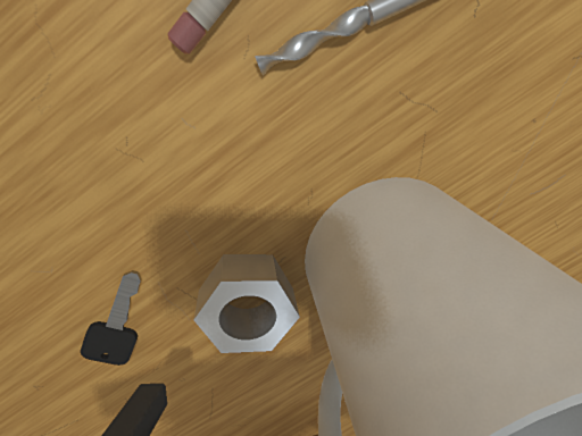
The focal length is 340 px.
### depth from camera for the surface at 479,107
Measure in cm. Return JSON.
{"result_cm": 13.7}

### What distance is the surface at 323,239 from the camera at, in cm? Return JSON.
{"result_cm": 13.8}

### Depth reading at the surface at 57,11, in cm? Return JSON.
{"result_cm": 10.5}

### Tell which is farther away: the mug seen at 440,320 or the nut seen at 246,321. Return JSON.
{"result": "nut"}

### In terms of depth, which comes first from the camera: the surface at 191,67 or the surface at 227,427? Return JSON.
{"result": "surface at 191,67"}

### depth of the key seen at 114,328
Measure in cm. Return JSON.
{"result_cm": 15.7}

### what is distance of the surface at 91,265 to the camera
Measure in cm. Return JSON.
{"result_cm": 14.4}

